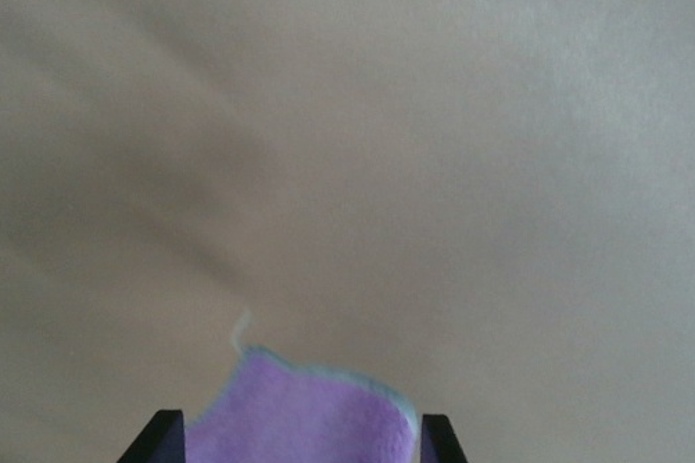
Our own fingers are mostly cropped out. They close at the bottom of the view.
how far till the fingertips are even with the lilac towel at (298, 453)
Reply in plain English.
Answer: Measured along the approach axis, the fingertips are short of the lilac towel by 2.0 centimetres.
